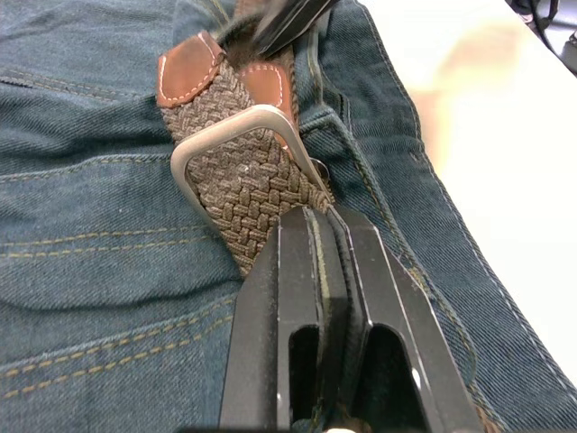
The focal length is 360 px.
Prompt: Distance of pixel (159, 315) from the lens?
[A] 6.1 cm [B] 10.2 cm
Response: B

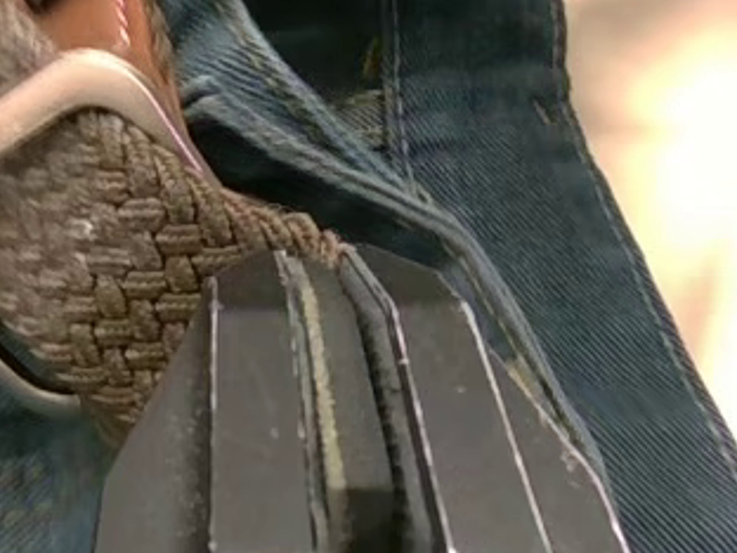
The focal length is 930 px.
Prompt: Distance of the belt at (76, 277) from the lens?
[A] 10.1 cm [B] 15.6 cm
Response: A

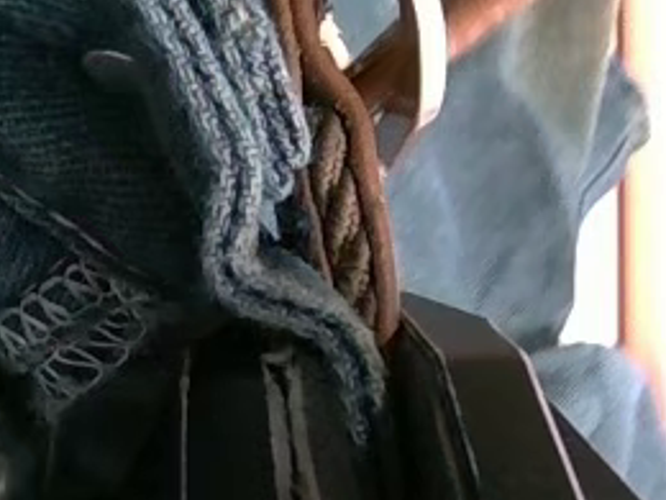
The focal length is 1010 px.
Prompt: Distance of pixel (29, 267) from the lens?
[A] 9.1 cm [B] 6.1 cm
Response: A

